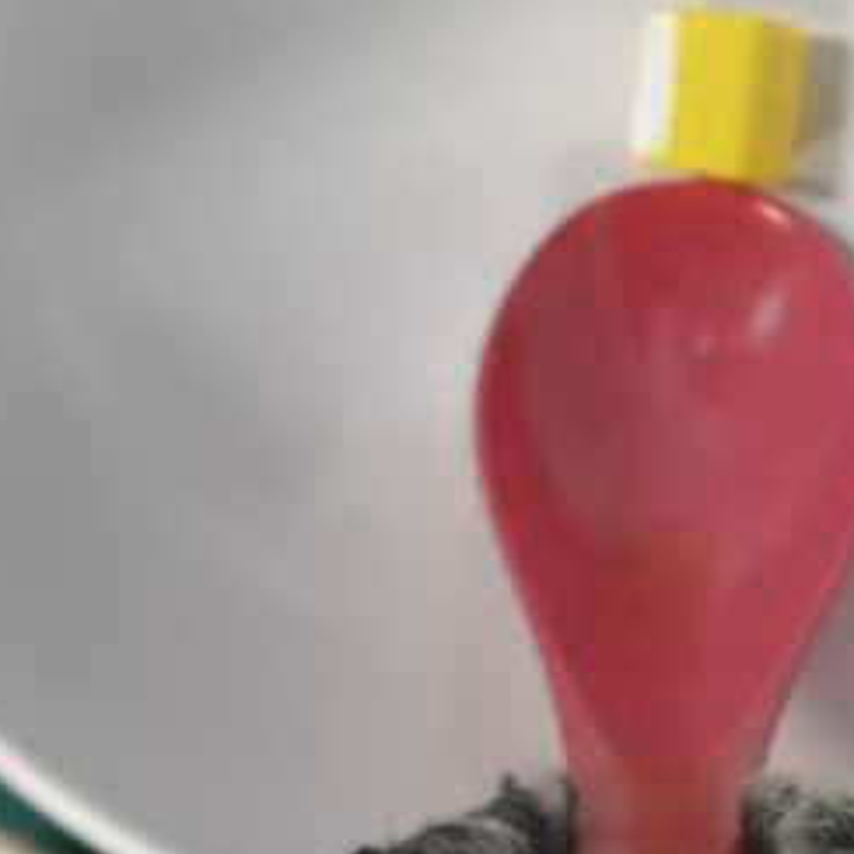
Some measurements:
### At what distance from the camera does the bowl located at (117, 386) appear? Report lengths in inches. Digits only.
8.6

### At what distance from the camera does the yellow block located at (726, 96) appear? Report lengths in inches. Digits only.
8.5

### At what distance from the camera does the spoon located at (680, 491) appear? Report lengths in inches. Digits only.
8.1

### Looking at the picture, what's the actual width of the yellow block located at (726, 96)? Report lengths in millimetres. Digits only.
17

